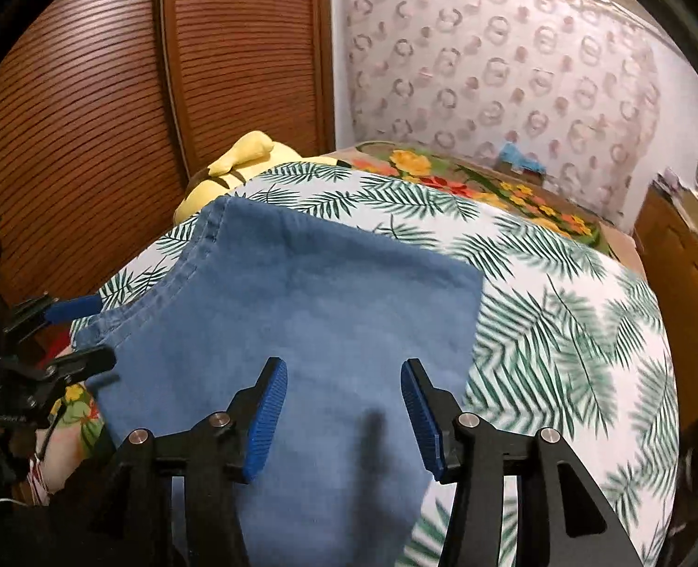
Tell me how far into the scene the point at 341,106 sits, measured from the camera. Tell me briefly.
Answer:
About 1.89 m.
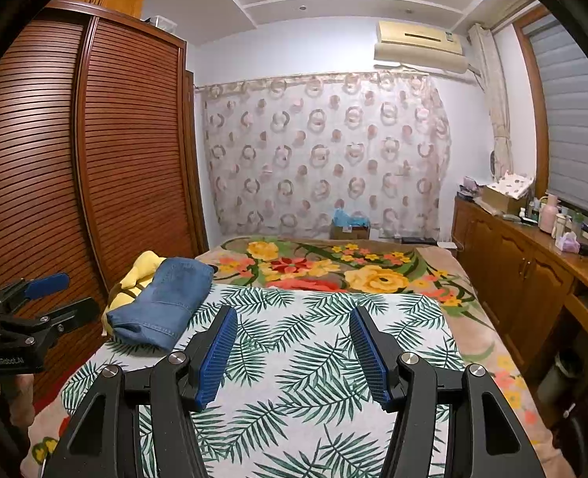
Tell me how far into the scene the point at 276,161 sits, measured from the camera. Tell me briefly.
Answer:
About 2.03 m.
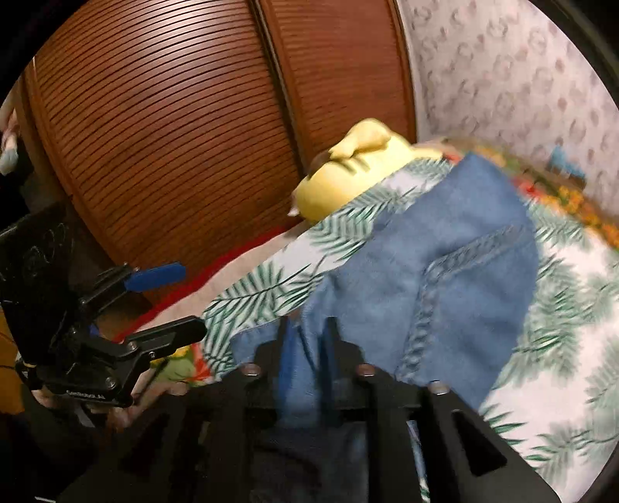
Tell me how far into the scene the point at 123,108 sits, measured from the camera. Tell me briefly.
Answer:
About 0.40 m.
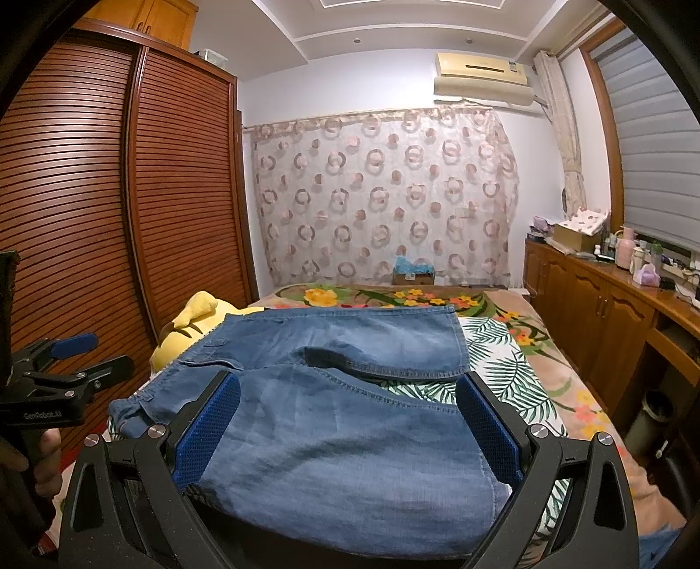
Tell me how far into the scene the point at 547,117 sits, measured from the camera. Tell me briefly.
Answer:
About 1.42 m.
